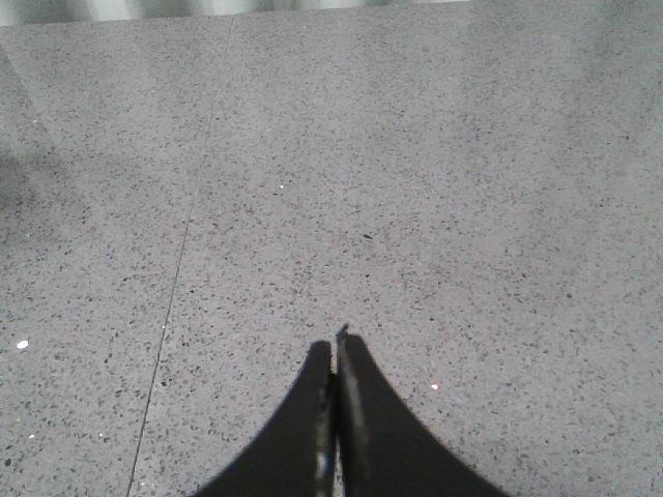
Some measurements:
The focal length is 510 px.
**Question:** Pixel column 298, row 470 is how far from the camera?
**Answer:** Along the camera's viewing axis, pixel column 298, row 470 is 6.7 centimeters out.

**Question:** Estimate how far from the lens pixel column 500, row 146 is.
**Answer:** From the look of it, pixel column 500, row 146 is 40.1 centimeters from the camera.

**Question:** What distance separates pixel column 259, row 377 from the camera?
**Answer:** The depth of pixel column 259, row 377 is 27.2 centimeters.

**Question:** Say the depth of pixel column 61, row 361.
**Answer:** Pixel column 61, row 361 appears at a camera distance of 28.3 centimeters.

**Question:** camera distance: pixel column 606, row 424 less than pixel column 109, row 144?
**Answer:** Yes.

